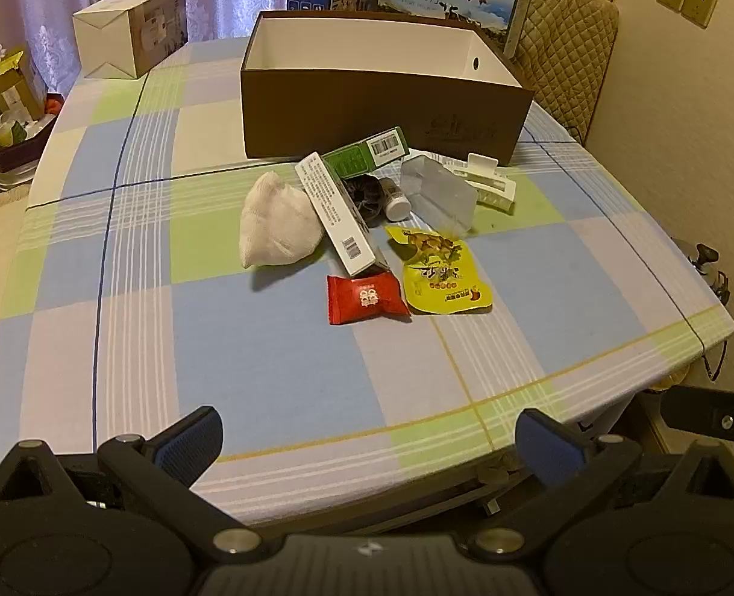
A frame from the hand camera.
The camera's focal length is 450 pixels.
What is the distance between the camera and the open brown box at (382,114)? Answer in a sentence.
The z-distance from the camera to the open brown box at (382,114) is 48.7 centimetres.
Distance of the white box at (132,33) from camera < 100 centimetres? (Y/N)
Y.
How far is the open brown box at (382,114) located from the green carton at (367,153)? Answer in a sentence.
The green carton at (367,153) lies at a distance from the open brown box at (382,114) of about 11.7 centimetres.
